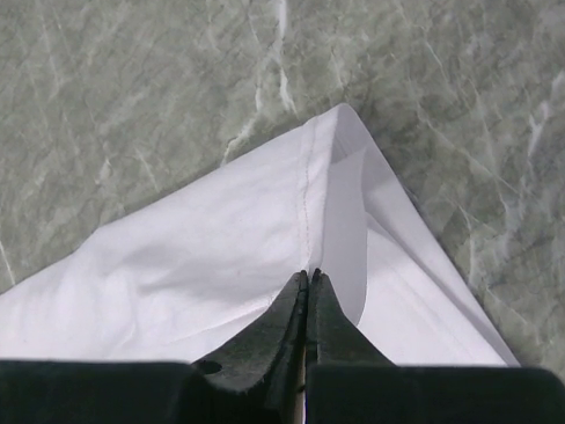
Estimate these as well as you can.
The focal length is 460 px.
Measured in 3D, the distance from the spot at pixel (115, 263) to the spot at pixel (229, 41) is 0.142 metres.
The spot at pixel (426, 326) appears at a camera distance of 0.231 metres.
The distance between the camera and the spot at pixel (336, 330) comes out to 0.093 metres.
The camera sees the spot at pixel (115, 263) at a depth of 0.273 metres.
